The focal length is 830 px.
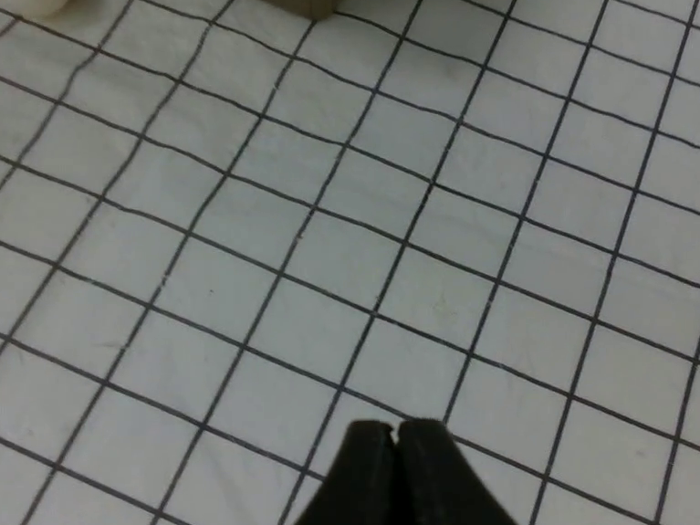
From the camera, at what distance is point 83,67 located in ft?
1.454

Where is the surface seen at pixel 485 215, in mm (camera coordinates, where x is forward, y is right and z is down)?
(413, 68, -24)

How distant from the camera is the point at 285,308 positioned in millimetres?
387

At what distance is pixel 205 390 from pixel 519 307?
0.151m

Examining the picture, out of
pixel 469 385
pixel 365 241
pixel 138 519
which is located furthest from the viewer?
pixel 365 241

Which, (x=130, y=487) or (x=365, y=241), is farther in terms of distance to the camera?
(x=365, y=241)

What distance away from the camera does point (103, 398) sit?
36.6 cm

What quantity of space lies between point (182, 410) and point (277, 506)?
0.060m

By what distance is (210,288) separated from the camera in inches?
15.36

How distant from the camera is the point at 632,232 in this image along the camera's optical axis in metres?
0.411

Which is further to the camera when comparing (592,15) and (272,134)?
(592,15)

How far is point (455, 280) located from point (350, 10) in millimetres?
173

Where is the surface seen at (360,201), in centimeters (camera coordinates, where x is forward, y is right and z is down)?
(41.4, 0.6, -3.1)

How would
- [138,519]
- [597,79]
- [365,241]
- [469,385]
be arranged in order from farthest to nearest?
1. [597,79]
2. [365,241]
3. [469,385]
4. [138,519]

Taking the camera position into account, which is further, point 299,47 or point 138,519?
point 299,47

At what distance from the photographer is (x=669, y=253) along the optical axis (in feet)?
1.334

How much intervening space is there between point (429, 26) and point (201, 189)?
0.526 feet

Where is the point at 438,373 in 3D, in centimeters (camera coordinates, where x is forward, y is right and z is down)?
(37.6, 4.0, 5.1)

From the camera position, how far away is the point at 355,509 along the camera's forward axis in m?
0.089

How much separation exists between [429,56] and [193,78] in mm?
128

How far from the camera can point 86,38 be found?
45.1cm

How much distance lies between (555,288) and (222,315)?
15.9cm

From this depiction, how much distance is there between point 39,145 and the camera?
421mm
